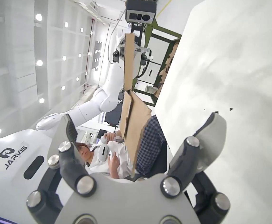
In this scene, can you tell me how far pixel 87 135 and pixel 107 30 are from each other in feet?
20.361

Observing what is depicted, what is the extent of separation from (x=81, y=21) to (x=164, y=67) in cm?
695.1

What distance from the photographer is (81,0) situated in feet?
14.480

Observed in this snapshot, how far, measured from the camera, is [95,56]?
6.786 meters

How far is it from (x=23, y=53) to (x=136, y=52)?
5.360m

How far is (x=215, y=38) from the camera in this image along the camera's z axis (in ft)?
1.125

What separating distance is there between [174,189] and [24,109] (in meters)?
5.624

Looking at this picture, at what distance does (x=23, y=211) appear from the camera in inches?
9.16

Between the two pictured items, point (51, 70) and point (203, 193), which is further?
point (51, 70)

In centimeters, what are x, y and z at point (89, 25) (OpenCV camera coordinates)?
(-276.5, -514.0, 624.1)

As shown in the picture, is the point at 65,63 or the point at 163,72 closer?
the point at 163,72

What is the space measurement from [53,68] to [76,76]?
1.639 m

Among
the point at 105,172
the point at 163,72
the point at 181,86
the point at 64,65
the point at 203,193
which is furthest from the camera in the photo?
the point at 64,65

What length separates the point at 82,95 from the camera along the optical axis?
685.0 cm

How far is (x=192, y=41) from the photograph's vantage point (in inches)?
18.26

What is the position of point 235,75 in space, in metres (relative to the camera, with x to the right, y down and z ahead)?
(0.238, -0.086, 0.261)

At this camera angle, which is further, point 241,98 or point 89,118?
point 89,118

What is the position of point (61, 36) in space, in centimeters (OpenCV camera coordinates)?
(-330.9, -334.3, 459.4)

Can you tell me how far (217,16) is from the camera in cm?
34.2

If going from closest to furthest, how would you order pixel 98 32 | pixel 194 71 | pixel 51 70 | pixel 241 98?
pixel 241 98 → pixel 194 71 → pixel 51 70 → pixel 98 32

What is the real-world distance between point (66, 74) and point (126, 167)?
6.213 m

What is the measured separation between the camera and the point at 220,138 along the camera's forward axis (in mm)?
79

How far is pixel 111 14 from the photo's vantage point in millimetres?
5679
